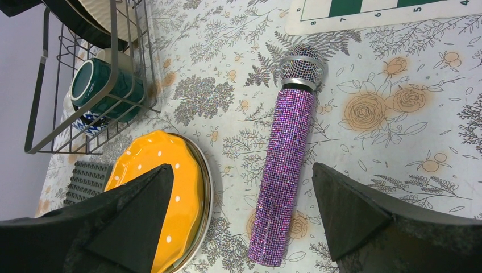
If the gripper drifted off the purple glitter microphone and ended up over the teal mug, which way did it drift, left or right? Left.
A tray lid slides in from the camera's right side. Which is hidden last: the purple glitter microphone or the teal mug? The teal mug.
